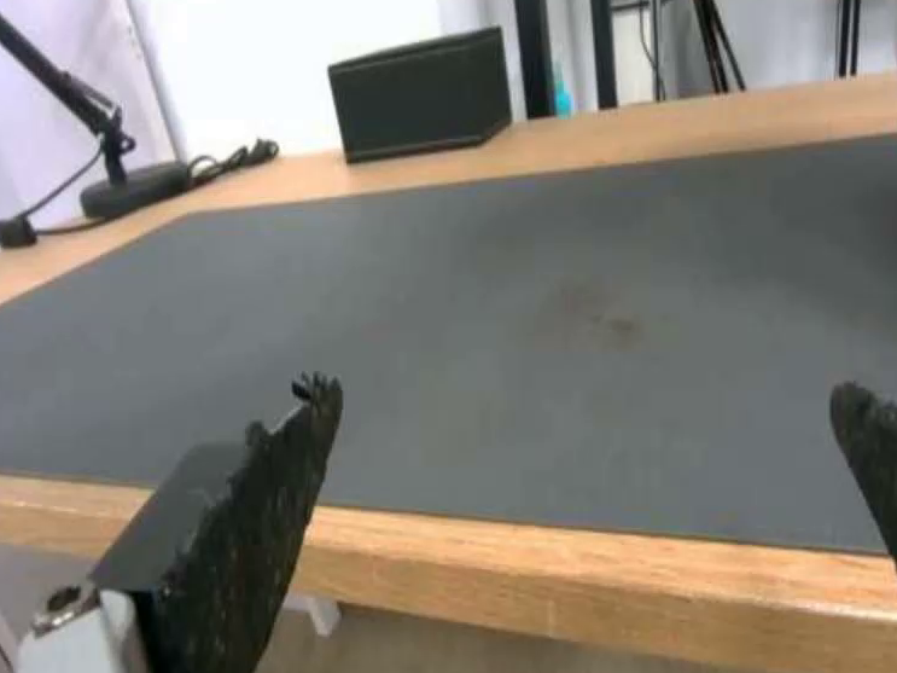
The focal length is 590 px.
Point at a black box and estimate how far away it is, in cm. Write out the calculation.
Position in the image: (427, 96)
Endpoints: (338, 117), (507, 81)
Apparent size = √((507 − 338)² + (117 − 81)²) = 173 px
True size ≈ 22.6 cm
Distance = focal length × true size ÷ apparent size = 590 × 22.6 ÷ 173 = 77.1 cm
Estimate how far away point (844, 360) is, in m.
0.262
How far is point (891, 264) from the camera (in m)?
0.319
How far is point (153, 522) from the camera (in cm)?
8.3
